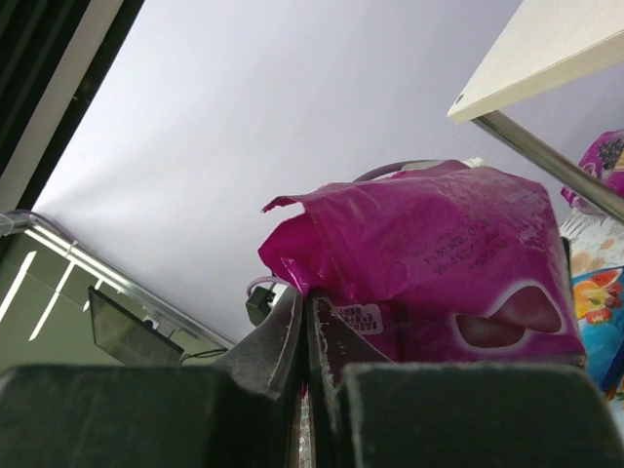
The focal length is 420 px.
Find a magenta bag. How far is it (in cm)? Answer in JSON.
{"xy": [426, 248], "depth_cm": 13.4}
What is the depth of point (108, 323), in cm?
84.4
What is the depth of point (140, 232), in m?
0.902
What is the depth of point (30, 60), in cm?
214.1
